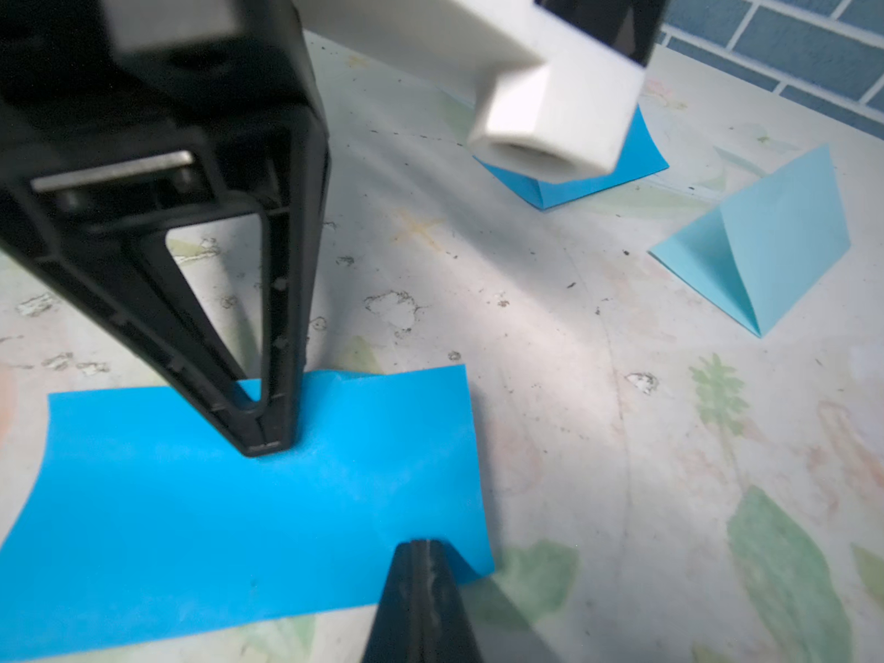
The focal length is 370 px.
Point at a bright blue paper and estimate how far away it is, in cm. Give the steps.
Position in the image: (218, 516)
Opposite edges: (10, 531), (479, 463)
Apparent span = √((479 − 10)² + (531 − 463)²) = 474 px
Physical span ≈ 12.4 cm
Distance from the camera = focal length × physical span / apparent span = 370 × 12.4 / 474 = 9.7 cm
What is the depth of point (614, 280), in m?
0.175
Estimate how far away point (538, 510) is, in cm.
11.3
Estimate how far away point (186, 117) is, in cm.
6.6
